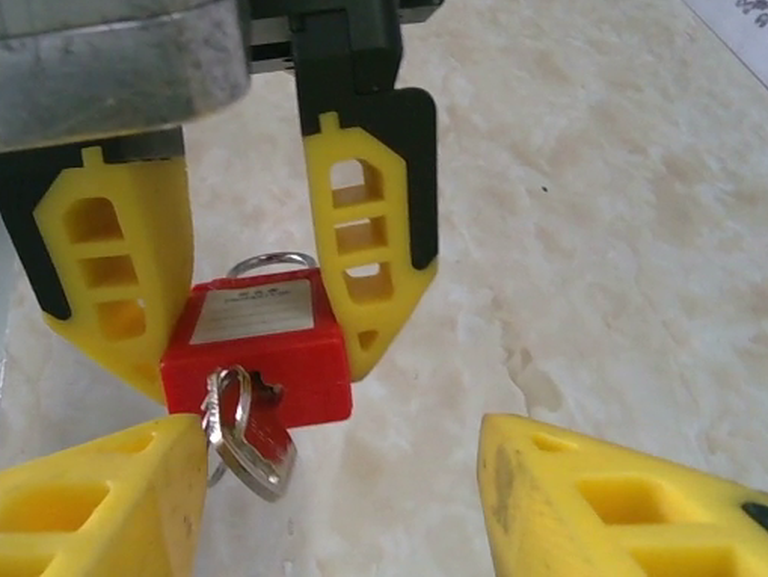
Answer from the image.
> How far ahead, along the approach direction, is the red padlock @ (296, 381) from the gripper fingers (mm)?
28 mm
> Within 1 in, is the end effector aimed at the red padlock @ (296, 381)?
yes
